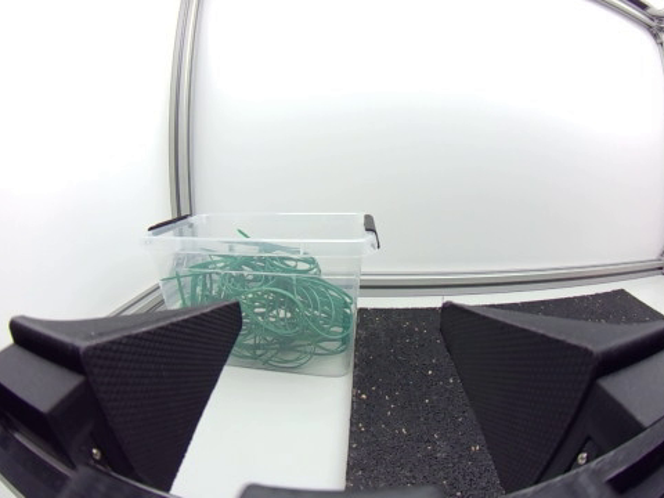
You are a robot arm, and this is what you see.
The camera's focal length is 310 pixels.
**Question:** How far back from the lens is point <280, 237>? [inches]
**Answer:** Approximately 18.6 inches.

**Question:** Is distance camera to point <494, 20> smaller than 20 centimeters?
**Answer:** no

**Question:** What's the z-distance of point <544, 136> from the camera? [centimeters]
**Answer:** Point <544, 136> sits about 53.7 centimeters away.

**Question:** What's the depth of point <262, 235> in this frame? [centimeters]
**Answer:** Roughly 47.6 centimeters.

